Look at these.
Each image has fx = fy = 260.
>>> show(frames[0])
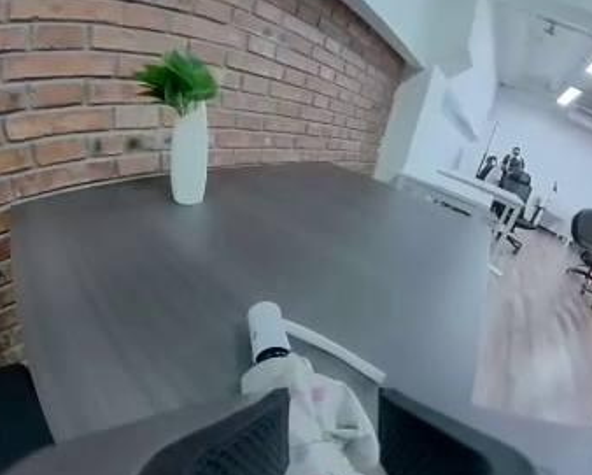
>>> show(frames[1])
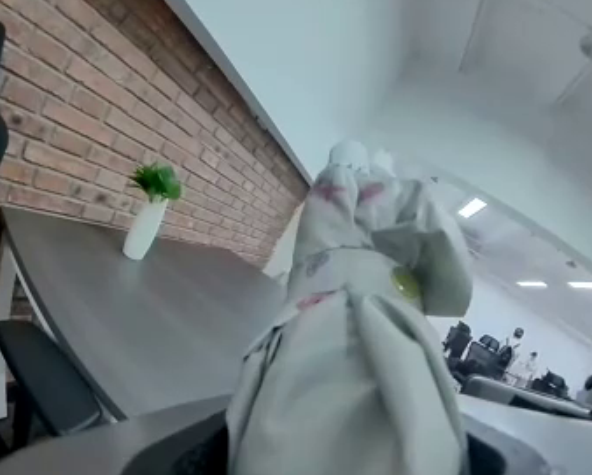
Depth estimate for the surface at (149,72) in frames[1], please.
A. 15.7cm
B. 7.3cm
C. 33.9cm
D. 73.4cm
D

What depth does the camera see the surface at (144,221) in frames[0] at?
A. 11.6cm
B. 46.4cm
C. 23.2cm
B

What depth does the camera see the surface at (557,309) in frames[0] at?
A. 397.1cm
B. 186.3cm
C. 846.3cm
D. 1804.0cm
B

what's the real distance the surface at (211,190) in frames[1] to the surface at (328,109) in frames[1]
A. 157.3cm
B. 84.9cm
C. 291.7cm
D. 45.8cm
B

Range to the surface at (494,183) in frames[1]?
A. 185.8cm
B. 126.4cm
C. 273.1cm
A

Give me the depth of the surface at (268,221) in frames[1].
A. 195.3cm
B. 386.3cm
A

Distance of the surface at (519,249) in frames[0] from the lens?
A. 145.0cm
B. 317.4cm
B

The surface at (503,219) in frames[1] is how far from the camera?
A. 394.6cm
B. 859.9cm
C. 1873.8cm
A

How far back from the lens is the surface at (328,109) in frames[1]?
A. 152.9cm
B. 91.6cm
A

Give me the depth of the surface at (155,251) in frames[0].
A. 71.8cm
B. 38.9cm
B

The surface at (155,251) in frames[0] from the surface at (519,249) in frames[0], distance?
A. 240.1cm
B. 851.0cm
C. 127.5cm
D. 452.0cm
D

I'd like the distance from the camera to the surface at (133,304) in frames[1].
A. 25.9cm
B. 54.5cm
B

